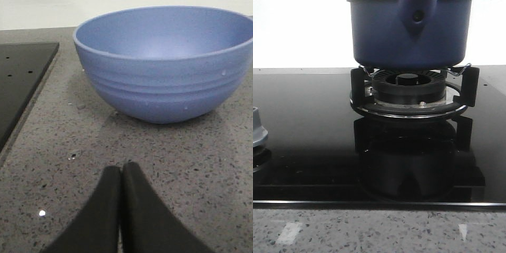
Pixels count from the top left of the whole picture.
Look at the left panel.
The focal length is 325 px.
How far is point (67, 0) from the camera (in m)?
0.56
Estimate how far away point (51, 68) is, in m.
0.40
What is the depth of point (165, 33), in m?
0.34
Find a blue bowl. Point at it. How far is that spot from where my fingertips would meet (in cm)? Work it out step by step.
Where the fingertips would meet: at (125, 188), depth ≈ 11.7 cm
Blue bowl: at (168, 63), depth ≈ 20.2 cm
Forward = object depth − fingertip depth = 20.2 − 11.7 = 8.5 cm
Right of the fingertips ≈ 2.7 cm
Down from the fingertips ≈ -5.4 cm
Straight-line distance = √(forward² + right² + down²) = √(8.5² + 2.7² + (-5.4)²) = 10.4 cm
